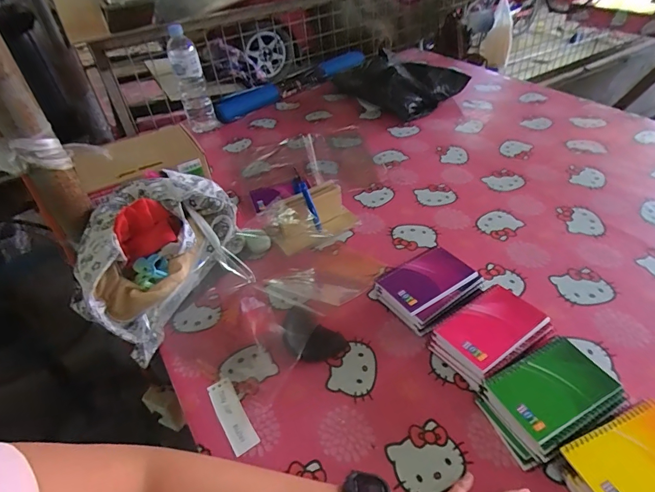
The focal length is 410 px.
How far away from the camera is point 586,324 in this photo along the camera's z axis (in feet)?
1.886

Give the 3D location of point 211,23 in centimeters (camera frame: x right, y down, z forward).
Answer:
(-33.9, -64.9, 118.5)

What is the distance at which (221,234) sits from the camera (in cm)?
73.3

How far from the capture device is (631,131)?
95.9cm

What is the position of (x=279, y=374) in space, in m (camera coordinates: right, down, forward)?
(-0.066, 0.177, 0.560)

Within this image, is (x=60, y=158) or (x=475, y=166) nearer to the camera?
(x=60, y=158)

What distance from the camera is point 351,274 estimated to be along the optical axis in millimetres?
682

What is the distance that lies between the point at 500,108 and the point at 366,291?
0.759m

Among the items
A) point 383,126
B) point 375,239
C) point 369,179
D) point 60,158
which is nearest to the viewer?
point 60,158

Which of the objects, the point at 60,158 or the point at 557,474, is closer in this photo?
the point at 557,474

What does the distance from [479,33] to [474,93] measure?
0.633 m

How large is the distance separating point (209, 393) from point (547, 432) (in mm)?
410

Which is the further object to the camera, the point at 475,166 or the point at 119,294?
the point at 475,166

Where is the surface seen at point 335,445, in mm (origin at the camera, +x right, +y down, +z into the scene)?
(9, 239, 488)

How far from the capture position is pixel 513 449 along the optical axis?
463mm

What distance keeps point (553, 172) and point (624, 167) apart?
151mm

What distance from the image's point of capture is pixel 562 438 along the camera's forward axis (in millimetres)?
428

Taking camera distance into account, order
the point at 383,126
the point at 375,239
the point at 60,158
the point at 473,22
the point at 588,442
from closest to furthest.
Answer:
the point at 588,442 → the point at 60,158 → the point at 375,239 → the point at 383,126 → the point at 473,22

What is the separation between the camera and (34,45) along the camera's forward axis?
1219 mm

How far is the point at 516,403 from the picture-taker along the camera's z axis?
458 millimetres

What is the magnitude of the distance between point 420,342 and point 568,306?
0.229m

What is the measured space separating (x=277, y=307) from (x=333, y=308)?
8.9 centimetres

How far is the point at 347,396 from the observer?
1.741 feet
